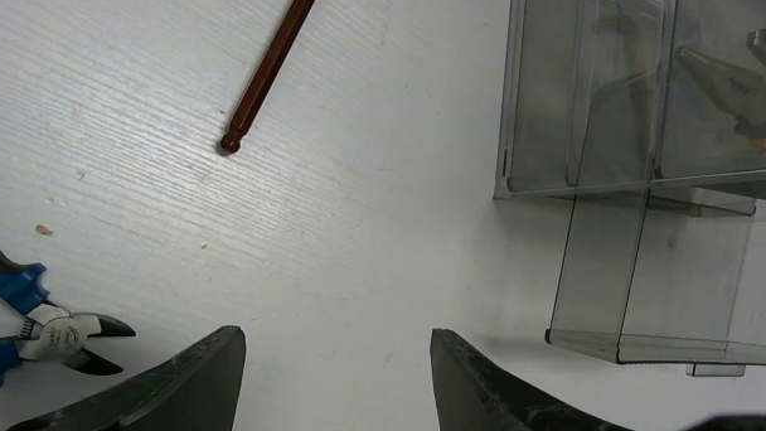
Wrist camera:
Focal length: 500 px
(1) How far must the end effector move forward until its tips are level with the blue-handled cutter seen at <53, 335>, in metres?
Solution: 0.034 metres.
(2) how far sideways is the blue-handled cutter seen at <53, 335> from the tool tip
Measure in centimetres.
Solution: Left 12.4 centimetres.
